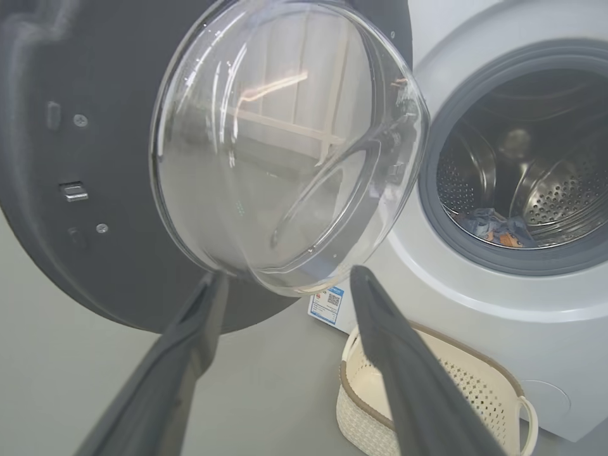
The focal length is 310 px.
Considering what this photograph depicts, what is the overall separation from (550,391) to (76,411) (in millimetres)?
791

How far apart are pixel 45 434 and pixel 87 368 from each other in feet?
0.380

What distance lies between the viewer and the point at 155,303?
25.8 cm

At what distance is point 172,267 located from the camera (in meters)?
0.256

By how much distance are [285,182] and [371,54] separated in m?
0.128

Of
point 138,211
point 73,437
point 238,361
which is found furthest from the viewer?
point 238,361

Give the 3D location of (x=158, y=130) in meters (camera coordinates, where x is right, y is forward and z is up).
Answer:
(-0.097, 0.202, 0.065)

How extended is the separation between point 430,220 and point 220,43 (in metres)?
0.439

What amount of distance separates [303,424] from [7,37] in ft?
1.973

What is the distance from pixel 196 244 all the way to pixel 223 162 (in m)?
0.074

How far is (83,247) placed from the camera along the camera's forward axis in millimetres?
197

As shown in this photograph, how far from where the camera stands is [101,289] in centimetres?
21.8

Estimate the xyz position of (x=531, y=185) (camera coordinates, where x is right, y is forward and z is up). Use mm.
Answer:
(532, 719, 100)

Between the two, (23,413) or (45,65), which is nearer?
(45,65)

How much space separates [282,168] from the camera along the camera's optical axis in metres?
0.236

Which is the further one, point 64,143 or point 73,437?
point 73,437

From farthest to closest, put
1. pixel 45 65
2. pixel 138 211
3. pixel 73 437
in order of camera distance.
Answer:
pixel 73 437 > pixel 138 211 > pixel 45 65

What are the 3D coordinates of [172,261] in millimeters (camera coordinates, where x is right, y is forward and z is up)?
(-109, 254, -28)

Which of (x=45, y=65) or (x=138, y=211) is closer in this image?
(x=45, y=65)

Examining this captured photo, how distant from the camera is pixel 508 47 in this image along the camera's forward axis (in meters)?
0.387

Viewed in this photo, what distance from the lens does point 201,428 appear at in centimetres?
49.7

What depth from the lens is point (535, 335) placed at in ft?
1.648

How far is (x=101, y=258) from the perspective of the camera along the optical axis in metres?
0.209
